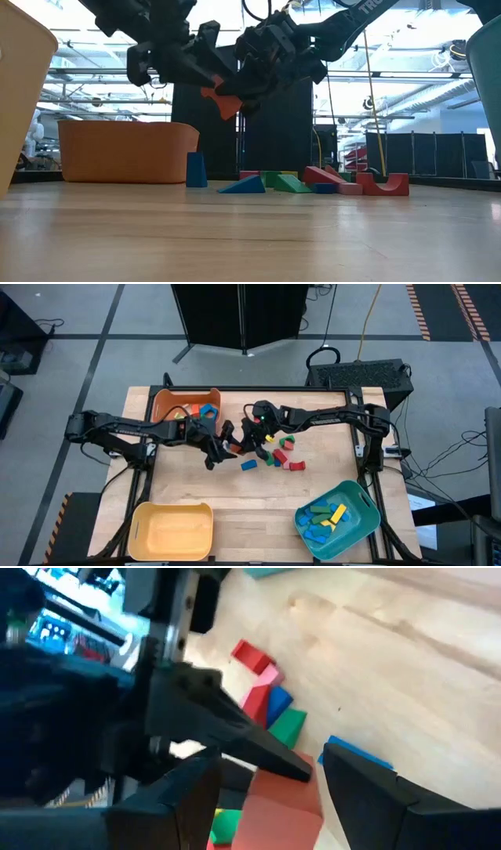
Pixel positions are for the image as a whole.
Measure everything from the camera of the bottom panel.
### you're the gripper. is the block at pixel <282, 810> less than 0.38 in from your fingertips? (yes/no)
No.

